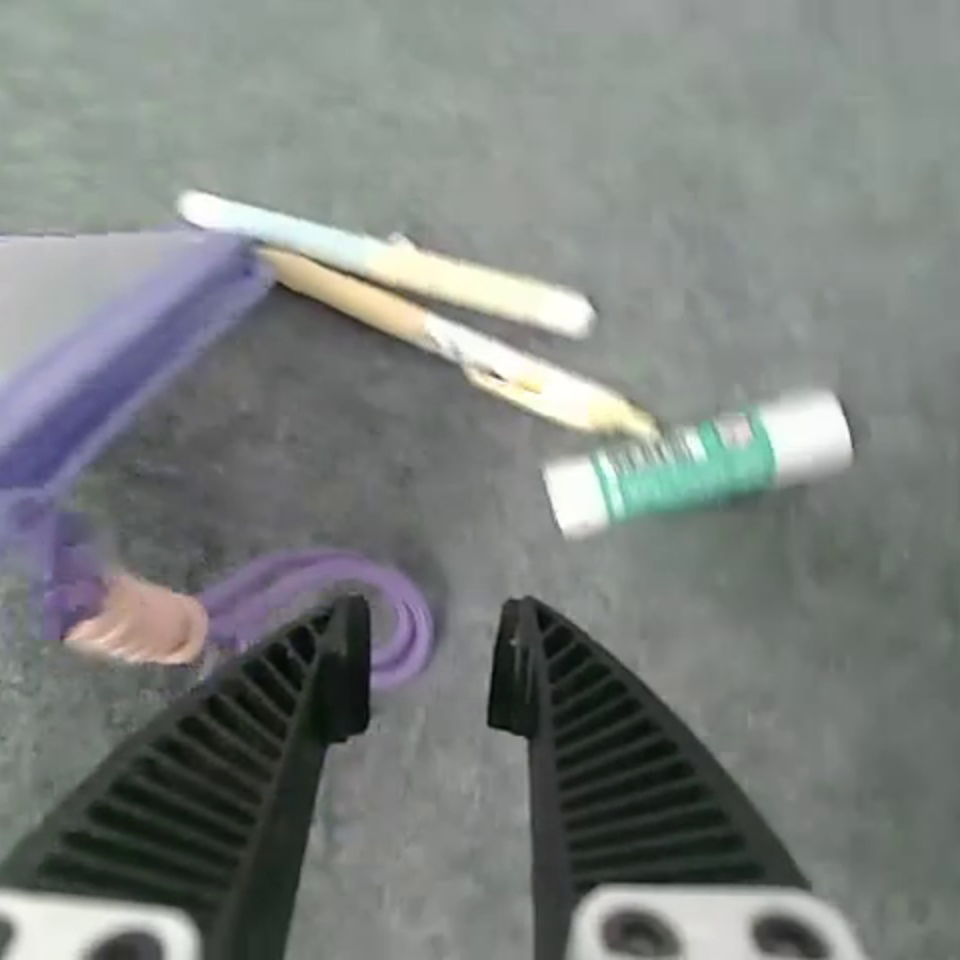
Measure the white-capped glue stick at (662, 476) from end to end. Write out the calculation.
True size ≈ 8.4 cm
Endpoints: (552, 508), (848, 424)
Apparent size = √((848 - 552)² + (508 - 424)²) = 308 px
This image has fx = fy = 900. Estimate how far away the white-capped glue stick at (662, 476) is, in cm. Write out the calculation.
Distance from the camera = focal length · true size / apparent size = 900 · 8.4 / 308 = 24.5 cm
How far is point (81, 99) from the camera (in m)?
0.335
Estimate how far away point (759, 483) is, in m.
0.251
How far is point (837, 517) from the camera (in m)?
0.255
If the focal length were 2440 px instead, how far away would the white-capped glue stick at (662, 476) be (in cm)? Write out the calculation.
Distance from the camera = focal length · true size / apparent size = 2440 · 8.4 / 308 = 66.5 cm
